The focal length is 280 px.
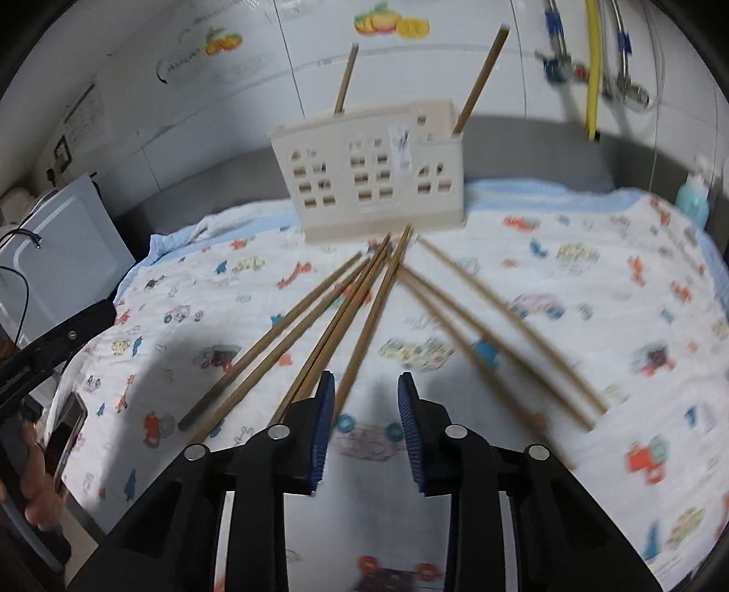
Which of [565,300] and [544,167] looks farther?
[544,167]

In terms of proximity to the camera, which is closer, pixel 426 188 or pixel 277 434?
pixel 277 434

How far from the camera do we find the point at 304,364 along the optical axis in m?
0.20

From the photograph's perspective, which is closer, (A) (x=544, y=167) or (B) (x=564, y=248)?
(B) (x=564, y=248)

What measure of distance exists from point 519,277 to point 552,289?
3.4cm

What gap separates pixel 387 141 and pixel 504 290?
6.76 inches

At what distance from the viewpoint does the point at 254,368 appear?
0.691 ft

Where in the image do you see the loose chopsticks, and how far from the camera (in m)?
(374, 319), 0.219 m

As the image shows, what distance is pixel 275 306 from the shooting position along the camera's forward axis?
258 mm

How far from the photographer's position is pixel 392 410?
0.17m

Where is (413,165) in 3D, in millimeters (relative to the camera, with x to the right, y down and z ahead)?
(48, -141, 245)

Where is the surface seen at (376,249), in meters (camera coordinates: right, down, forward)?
(0.014, -0.064, 0.293)

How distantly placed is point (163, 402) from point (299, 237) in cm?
25.3

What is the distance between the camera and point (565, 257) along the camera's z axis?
0.753 feet

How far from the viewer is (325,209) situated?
11.49 inches

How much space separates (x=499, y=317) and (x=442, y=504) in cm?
14.2

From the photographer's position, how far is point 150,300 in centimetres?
33.1

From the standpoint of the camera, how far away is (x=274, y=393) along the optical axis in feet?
0.63
